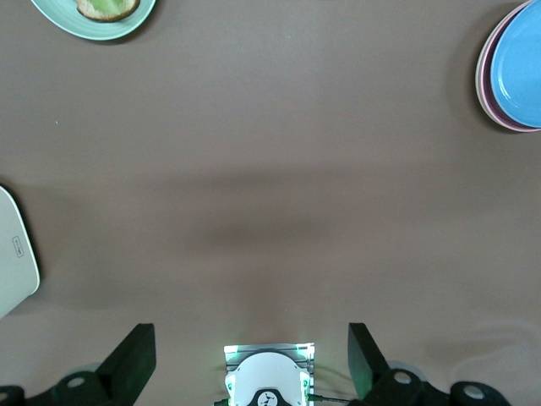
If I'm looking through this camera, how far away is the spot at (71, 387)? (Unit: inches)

Approx. 4.0 inches.

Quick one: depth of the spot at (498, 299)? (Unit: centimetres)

Approx. 68.7 centimetres.

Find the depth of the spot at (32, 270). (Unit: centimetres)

Approx. 60.0 centimetres.

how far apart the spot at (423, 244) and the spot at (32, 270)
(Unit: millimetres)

Approx. 740 millimetres.

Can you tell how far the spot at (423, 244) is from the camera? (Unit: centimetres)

Approx. 63.7 centimetres.

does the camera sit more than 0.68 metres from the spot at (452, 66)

Nope.

